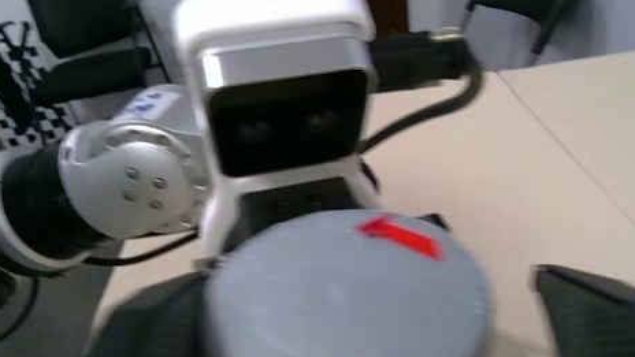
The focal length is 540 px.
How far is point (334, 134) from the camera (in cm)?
14.9
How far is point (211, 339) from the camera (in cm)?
8.8
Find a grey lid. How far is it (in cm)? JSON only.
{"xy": [348, 338], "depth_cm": 8.2}
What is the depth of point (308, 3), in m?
0.13
